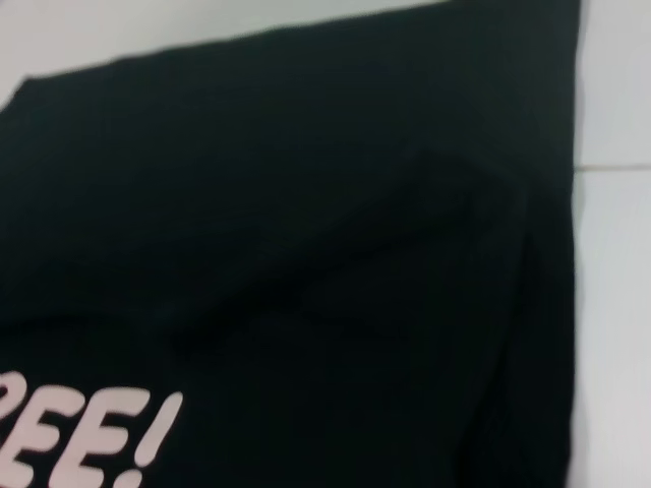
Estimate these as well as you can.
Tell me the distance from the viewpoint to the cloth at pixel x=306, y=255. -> 33.1 cm
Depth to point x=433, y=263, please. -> 31.0 cm
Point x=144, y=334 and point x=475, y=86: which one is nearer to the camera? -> point x=144, y=334
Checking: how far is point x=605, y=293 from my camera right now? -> 27.1 cm
